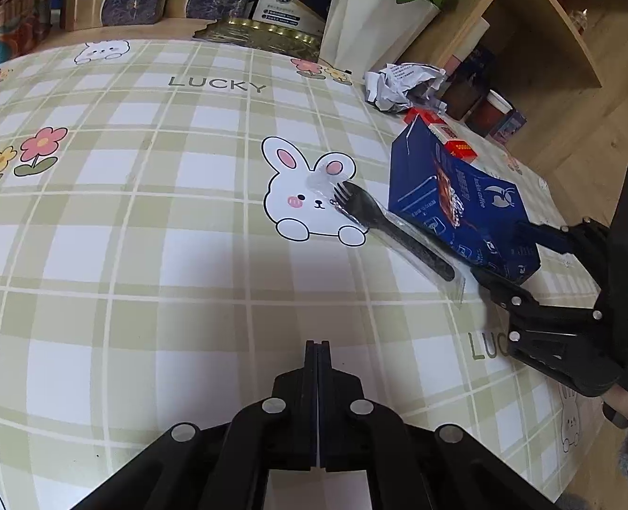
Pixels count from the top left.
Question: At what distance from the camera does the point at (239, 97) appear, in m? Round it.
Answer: 0.22 m

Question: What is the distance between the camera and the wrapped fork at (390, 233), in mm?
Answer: 192 mm

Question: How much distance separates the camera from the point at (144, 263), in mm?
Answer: 120 mm

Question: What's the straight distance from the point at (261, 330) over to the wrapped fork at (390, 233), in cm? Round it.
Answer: 11 cm

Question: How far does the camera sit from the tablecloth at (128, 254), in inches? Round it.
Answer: 5 in

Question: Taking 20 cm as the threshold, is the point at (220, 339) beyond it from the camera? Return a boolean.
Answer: false

